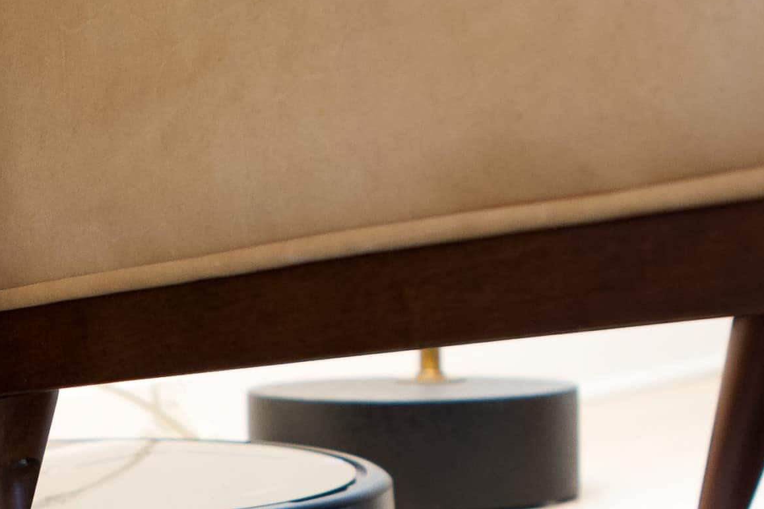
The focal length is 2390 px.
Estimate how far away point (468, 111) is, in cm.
90.6
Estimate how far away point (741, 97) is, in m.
0.877
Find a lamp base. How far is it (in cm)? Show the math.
Location: (441, 435)
Endpoints: (251, 411), (579, 459)
Span in the image = sqrt((579 - 251)^2 + (459 - 411)^2) = 331 px
Actual span: about 24.0 cm
Depth = focal length * actual span / span in the image = 2390 * 24.0 / 331 = 173.3 cm
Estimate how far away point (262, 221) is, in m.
0.946
